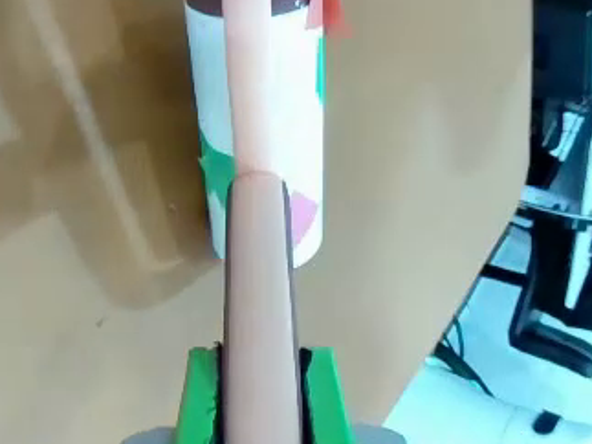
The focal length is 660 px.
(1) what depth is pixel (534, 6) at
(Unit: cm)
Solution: 142.2
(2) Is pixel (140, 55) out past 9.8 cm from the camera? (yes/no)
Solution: Yes.
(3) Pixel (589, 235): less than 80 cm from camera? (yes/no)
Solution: No.
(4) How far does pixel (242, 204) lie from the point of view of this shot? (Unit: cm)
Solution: 16.6
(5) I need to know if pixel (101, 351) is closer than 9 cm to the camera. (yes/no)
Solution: No.
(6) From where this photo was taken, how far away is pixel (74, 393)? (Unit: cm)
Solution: 21.3
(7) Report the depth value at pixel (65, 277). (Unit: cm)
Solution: 19.8
